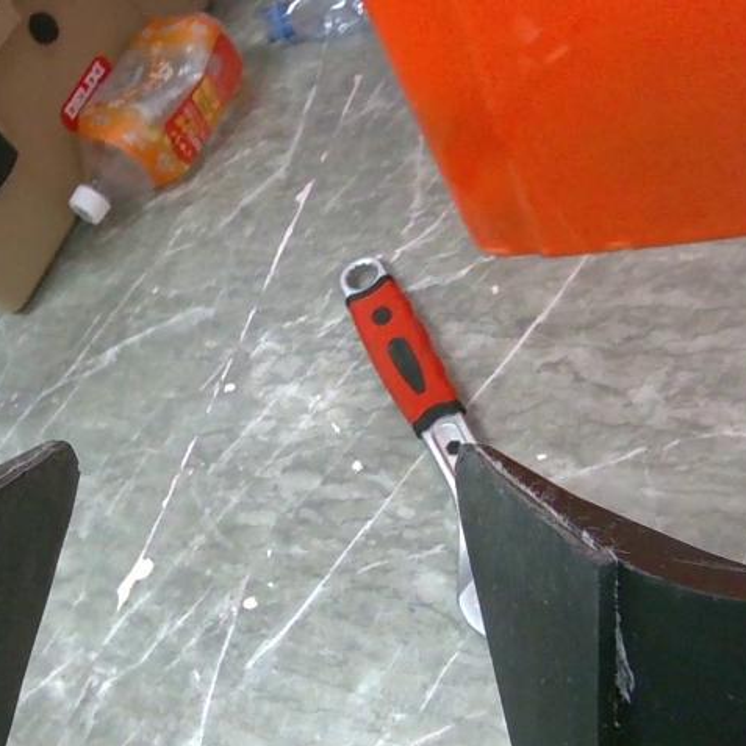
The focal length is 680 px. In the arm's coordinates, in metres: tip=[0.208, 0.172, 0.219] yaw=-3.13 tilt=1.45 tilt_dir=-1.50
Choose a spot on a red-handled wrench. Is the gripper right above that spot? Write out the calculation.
Red-handled wrench: pixel (407, 352)
Spot straight below the gripper: (487, 637)
Gap right in the image ≈ -0.018 m
Gap up in the image ≈ 0.151 m
Image right, in the arm's axes = (cos(yaw), sin(yaw)) = (cos(-3.13), sin(-3.13)) = (-1.000, -0.012)
Image up, in the arm's axes = (-sin(yaw), cos(yaw)) = (0.012, -1.000)
Move = gap right · image right + gap up · image up = -0.018 · (-1.000, -0.012) + 0.151 · (0.012, -1.000) = (0.020, -0.151) m
New position = tip + move = (0.208, 0.172) + (0.020, -0.151) = (0.228, 0.021) m
Length of the move = √(0.020² + (-0.151)²) = 0.152 m
Lined up (within 0.02 m)? 0.152 ≥ 0.02, so no
